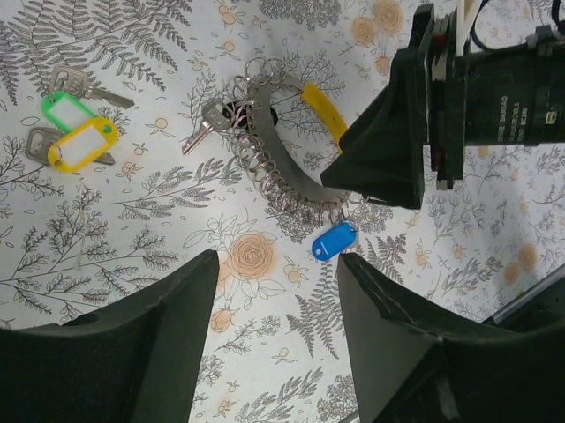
Hauling the blue-tagged key @ x=340, y=237 over to the green-tagged key @ x=62, y=107, which side of the blue-tagged key @ x=340, y=237 is the leading side, right or left?
1) left 2) right
1) left
Is it wrong to say that the green-tagged key @ x=62, y=107 sits left of the blue-tagged key @ x=340, y=237 from the camera's point of view?
1) yes 2) no
2) no
In top-left-origin pixel coordinates, would checking whether the y of the yellow-tagged key @ x=83, y=145 is below the y of the blue-tagged key @ x=340, y=237 numerically return true?
1) yes 2) no
1) yes
In pixel coordinates with the origin at the top-left and y increasing downward, which has the smaller y value: the green-tagged key @ x=62, y=107 or the blue-tagged key @ x=340, y=237?
1) the green-tagged key 2) the blue-tagged key
1) the green-tagged key
